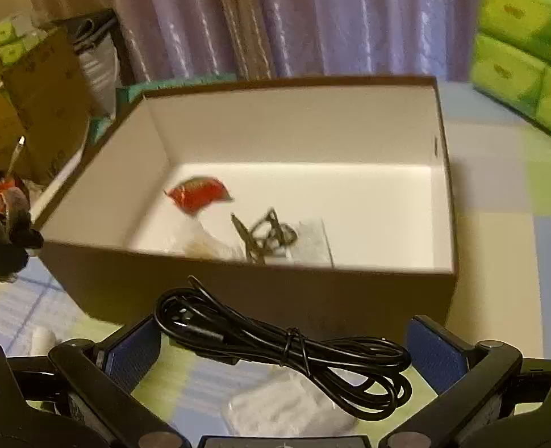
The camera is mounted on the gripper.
Query: what is distance of the surface at (519,117) to the camera
Reply in plain English.
Result: Somewhere near 50.3 cm.
Query: how far is it the surface at (407,289) to the surface at (19,166)
Reply in plain English.
Result: Roughly 120.2 cm in a straight line.
Query: The surface at (295,53) closer than the surface at (360,305)?
Result: No.
Query: Work out how far the surface at (19,166) is from the camera's viewpoint. Reply in plain English.
Result: It's about 109.0 cm away.
Query: the surface at (324,222) vs the surface at (407,289), which is further away
Reply in plain English.
Result: That would be the surface at (324,222).
Query: Checking: how far is the surface at (401,258) from my camera right now? Reply in plain English.
Result: Roughly 38.1 cm from the viewpoint.
Query: Q: distance between the surface at (401,258) and the surface at (360,305)? Reply in plain English.
Result: Approximately 13.8 cm.
Query: Measure how far the surface at (295,53) and the surface at (324,222) are from each other. Reply in plain English.
Result: My estimate is 115.6 cm.
